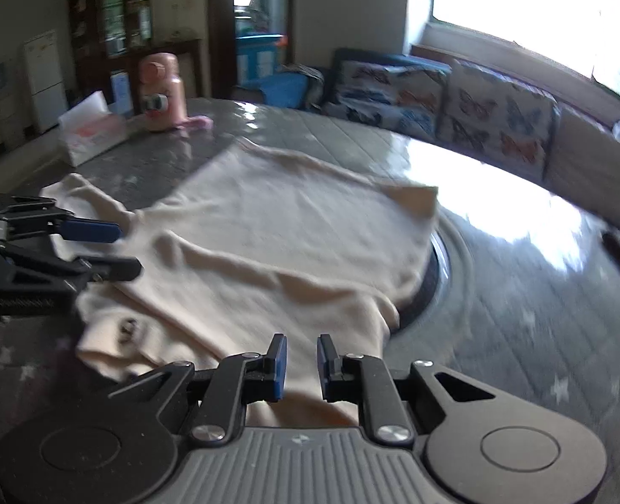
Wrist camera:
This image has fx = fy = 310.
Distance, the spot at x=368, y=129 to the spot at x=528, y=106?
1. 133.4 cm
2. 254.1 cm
1. 133.4 cm
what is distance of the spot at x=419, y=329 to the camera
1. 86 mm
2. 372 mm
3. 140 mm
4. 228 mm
4. 228 mm
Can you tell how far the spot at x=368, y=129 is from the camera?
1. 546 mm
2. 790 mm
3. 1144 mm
1. 546 mm
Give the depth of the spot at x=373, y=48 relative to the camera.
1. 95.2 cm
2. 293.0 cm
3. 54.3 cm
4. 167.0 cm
4. 167.0 cm
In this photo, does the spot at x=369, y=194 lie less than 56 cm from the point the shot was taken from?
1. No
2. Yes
2. Yes
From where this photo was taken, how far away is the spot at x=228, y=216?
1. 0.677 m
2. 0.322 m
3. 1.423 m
2. 0.322 m
